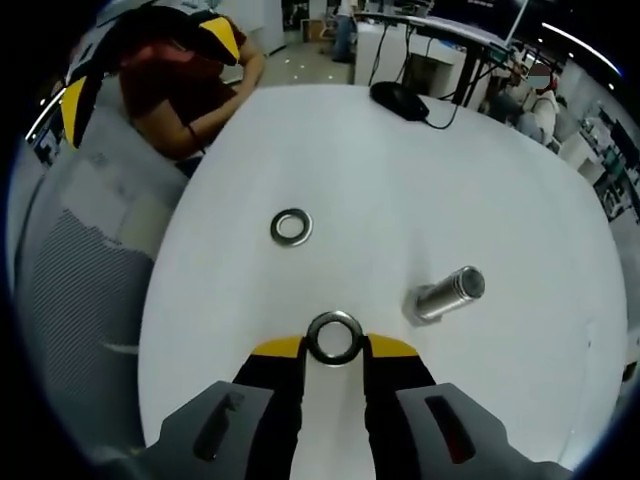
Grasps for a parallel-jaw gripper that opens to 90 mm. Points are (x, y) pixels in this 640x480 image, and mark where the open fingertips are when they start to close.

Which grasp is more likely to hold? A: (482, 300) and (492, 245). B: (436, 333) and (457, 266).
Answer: B

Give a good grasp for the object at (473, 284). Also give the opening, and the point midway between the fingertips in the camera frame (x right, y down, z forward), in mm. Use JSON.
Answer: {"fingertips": [[430, 267], [455, 327]], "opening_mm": 42, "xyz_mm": [70, 32, 113]}

